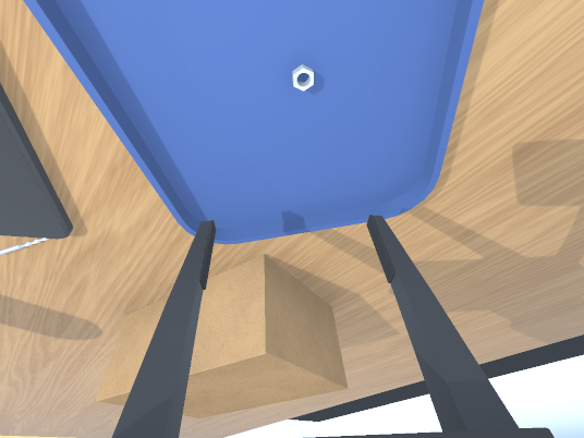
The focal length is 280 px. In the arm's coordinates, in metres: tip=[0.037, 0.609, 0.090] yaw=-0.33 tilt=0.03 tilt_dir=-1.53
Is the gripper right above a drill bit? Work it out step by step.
Drill bit: at (20, 246)
Spot straight below the gripper: (286, 178)
Offset right in the picture ~ -0.208 m
Offset up in the picture ~ -0.059 m
Picture right, in the arm's axes = (cos(yaw), sin(yaw)) = (cos(-0.33), sin(-0.33)) = (0.946, -0.324)
Picture up, in the arm's axes = (-sin(yaw), cos(yaw)) = (0.324, 0.946)
Move = offset right * picture right + offset up * picture up = -0.208 * (0.946, -0.324) + (-0.059) * (0.324, 0.946) = (-0.216, 0.012) m
Goal = tip + move = (0.037, 0.609) + (-0.216, 0.012) = (-0.179, 0.621) m
Distance to move = sqrt((-0.216)**2 + 0.012**2) = 0.216 m
Lined up (within 0.02 m)? 0.216 >= 0.02, so no
